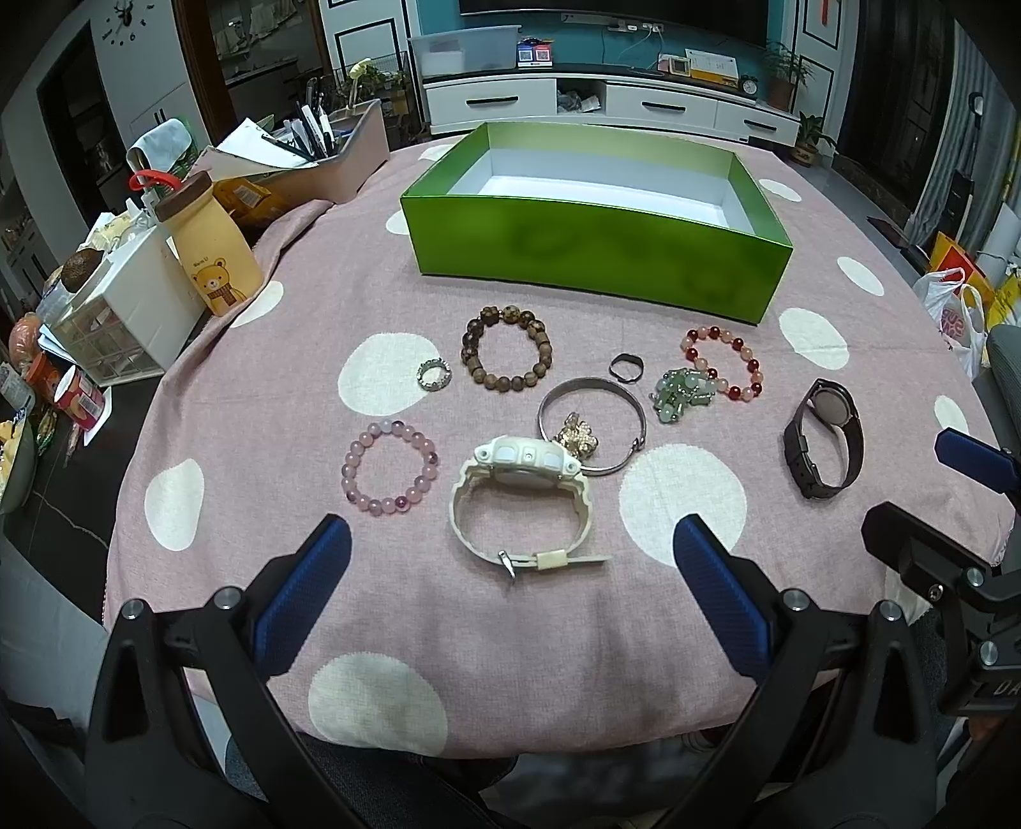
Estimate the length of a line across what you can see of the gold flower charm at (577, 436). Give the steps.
Real size ≈ 2.1 cm
Edges: (563, 425), (594, 450)
Size in pixels = sqrt((594 - 563)^2 + (450 - 425)^2) = 40 px
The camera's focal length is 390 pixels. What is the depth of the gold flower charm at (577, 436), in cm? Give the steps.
Distance = focal length * real size / size in pixels = 390 * 2.1 / 40 = 20.5 cm
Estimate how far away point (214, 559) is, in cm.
17.4
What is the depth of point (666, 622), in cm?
15.2
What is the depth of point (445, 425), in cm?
22.2
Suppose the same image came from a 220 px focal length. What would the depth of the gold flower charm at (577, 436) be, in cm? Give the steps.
Distance = focal length * real size / size in pixels = 220 * 2.1 / 40 = 11.6 cm
